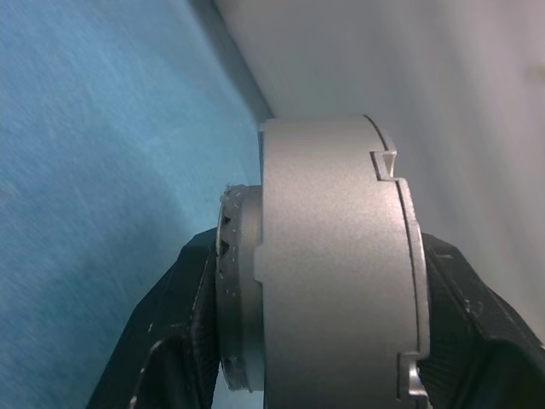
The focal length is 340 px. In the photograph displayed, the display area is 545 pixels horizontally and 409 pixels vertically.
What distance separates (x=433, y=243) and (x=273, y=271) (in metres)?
0.043

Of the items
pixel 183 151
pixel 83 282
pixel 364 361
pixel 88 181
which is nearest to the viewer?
pixel 364 361

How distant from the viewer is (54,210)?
11.4cm

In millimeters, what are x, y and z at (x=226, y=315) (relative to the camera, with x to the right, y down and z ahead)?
(-10, 23, 72)

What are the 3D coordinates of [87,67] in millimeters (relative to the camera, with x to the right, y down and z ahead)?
(-96, -73, 169)

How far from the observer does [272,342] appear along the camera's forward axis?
6.1cm

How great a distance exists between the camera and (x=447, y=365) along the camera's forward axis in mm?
65

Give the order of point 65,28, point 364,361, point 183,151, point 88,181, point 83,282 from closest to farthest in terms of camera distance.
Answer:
1. point 364,361
2. point 83,282
3. point 88,181
4. point 65,28
5. point 183,151

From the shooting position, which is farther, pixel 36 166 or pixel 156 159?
pixel 156 159

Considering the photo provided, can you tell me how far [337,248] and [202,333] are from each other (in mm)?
32

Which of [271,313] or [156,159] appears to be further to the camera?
[156,159]

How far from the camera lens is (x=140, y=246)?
0.466 feet

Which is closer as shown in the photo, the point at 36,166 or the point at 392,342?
the point at 392,342

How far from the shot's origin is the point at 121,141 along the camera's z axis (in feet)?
0.545

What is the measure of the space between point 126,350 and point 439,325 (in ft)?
0.203

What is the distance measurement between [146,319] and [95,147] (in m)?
0.110

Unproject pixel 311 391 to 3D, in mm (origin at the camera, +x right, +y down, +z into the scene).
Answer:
(7, 34, 61)

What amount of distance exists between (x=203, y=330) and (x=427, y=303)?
0.145 feet

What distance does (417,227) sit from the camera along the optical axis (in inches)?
2.70

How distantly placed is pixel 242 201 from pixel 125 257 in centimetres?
7.3

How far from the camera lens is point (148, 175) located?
174mm

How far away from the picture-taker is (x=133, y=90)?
0.198 metres

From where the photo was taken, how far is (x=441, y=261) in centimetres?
7.4
